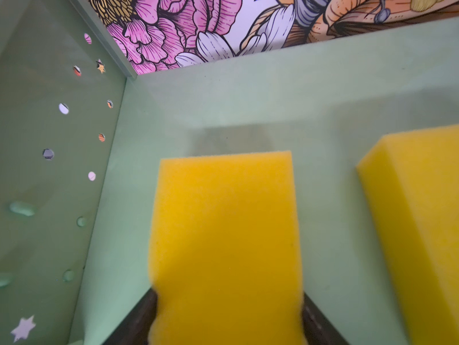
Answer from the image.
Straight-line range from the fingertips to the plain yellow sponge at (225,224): 1.3in.
